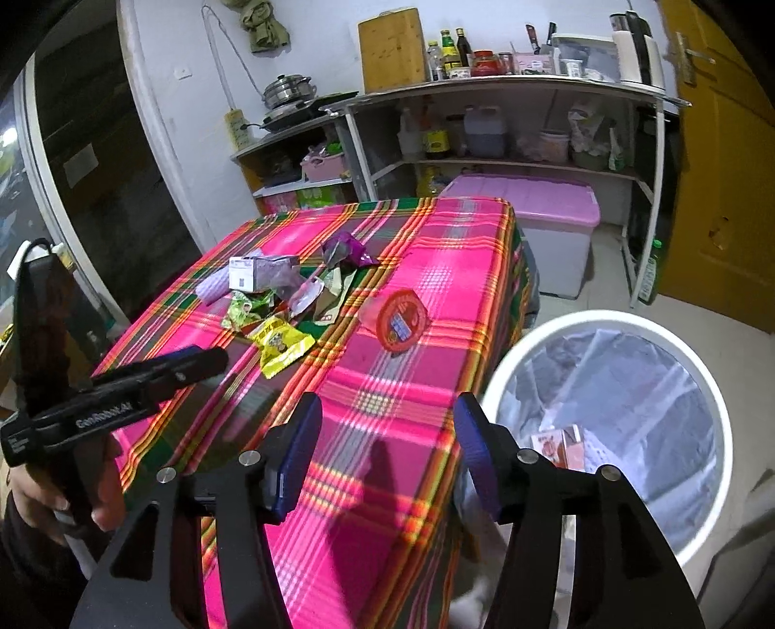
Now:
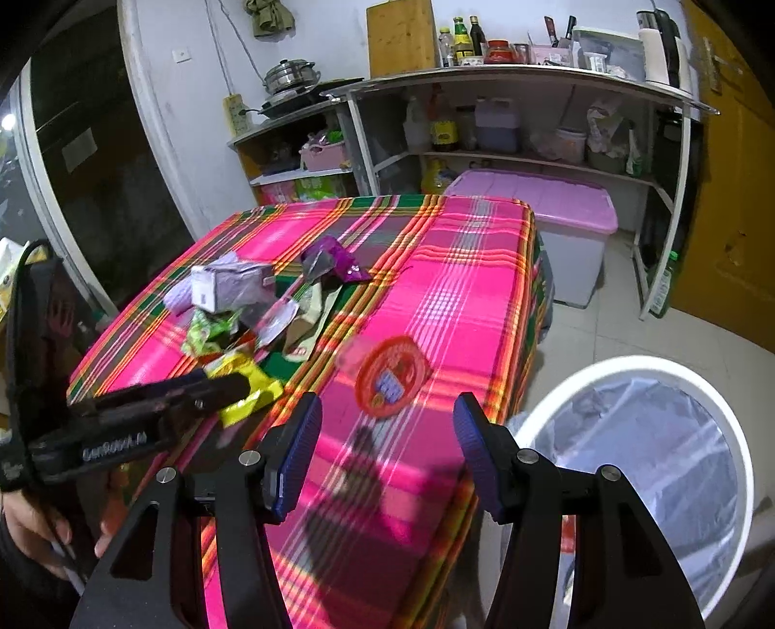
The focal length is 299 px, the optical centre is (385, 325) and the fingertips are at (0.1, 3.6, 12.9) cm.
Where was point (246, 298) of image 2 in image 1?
[279, 281]
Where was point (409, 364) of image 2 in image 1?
[413, 311]
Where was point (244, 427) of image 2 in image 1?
[283, 375]
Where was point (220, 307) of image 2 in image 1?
[258, 287]
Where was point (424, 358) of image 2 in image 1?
[424, 309]
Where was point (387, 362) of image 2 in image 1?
[397, 308]
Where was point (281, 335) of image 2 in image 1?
[310, 306]
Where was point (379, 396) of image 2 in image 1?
[393, 333]
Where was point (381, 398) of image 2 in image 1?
[395, 336]
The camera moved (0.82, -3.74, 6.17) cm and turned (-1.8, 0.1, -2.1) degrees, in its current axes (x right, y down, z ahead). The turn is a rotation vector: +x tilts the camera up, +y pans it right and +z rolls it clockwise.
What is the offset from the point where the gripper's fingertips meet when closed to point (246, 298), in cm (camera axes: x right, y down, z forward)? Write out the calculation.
In image 1: (279, 281)
Lens distortion: too large to triangulate
Depth ≈ 21.5 cm
Right of the camera ≈ -10.9 cm
Down from the camera ≈ -2.1 cm
From the fingertips = (right, down, depth) - fingertips = (-10.9, -2.1, 21.5) - (0.1, 3.6, 12.9) = (-11.0, -5.7, 8.6) cm
Would the fingertips close on that exact spot? no
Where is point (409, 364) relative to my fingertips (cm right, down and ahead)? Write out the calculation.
In image 1: (413, 311)
Lens distortion: small
Corrected for the turn = (413, 311) rotated by (1.8, -0.1, 2.1) degrees = (413, 303)
Shift in y = 303 - 364 = -61 px
Pixels from centre = 303 - 325 = -22 px
Depth = (focal length · move down - pixels from centre · move ahead) / shift = (299 · (-3.74) - (-22) · 6.17) / (-61) = (-1118.26 - (-135.74)) / (-61) = -982.52 / (-61) = 16.1 cm
Right of the camera = (x - centre x) · depth / focal length = (409 - 385) · 16.1 / 299 = 1.3 cm
Down from the camera = (y - centre y) · depth / focal length = (364 - 325) · 16.1 / 299 = 2.1 cm
From the fingertips = (right, down, depth) - fingertips = (1.3, 2.1, 16.1) - (0.1, 3.6, 12.9) = (1.2, -1.5, 3.2) cm
Would the fingertips close on that exact spot? no
